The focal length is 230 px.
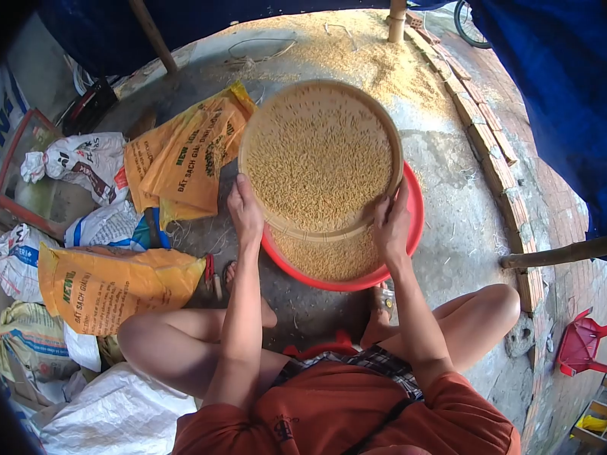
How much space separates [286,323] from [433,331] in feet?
1.46

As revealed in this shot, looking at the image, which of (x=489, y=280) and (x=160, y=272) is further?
(x=489, y=280)

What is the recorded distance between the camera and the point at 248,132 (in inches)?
13.91

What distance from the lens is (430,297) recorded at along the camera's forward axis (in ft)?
2.16

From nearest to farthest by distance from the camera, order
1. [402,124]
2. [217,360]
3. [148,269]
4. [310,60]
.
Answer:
[217,360], [148,269], [402,124], [310,60]

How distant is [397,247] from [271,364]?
0.32m

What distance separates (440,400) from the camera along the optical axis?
19.8cm

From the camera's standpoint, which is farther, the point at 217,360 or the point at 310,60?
the point at 310,60

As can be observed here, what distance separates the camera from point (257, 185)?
1.262ft

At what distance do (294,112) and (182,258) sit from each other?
0.54m

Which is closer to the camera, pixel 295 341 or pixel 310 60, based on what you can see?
pixel 295 341

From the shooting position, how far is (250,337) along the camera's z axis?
350 mm

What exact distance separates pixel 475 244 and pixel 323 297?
1.952 feet

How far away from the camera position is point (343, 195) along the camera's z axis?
376mm

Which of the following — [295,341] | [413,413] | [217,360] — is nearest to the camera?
[413,413]

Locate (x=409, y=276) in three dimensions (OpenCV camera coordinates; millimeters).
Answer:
(173, 81, 350)

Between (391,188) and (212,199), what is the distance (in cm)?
55.3

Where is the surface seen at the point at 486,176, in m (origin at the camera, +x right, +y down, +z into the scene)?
(0.770, -0.218, 0.747)

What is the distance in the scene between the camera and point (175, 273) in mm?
583

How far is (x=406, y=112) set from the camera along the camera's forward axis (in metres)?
0.84

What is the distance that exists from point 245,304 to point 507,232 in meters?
0.97

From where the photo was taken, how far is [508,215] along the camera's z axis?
0.66 meters

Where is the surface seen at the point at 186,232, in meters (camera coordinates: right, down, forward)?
(-0.403, 0.017, 0.732)
